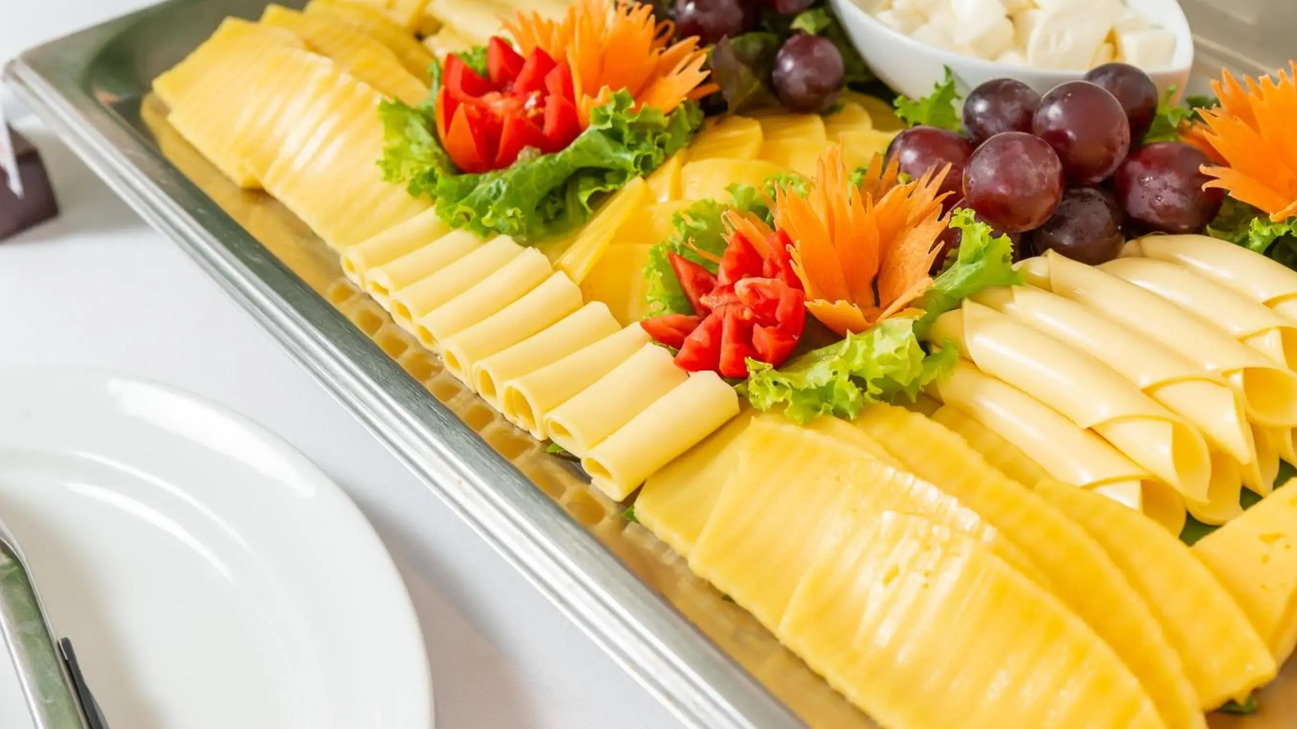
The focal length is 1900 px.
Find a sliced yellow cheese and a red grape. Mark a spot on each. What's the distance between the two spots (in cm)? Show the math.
Sliced yellow cheese: at (1176, 595), depth ≈ 37.2 cm
Red grape: at (1167, 189), depth ≈ 44.3 cm
Offset in the image plane ≈ 8.3 cm
Depth offset = 44.3 − 37.2 = 7.1 cm
Straight-line distance = √(offset in the image plane² + depth offset²) = √(8.3² + 7.1²) = 10.9 cm
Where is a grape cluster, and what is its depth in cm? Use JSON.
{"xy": [1064, 165], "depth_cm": 44.1}
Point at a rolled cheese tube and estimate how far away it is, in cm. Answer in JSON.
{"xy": [1186, 337], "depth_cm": 41.4}
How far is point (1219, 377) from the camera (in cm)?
40.4
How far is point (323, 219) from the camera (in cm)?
49.3
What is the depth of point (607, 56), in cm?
48.6
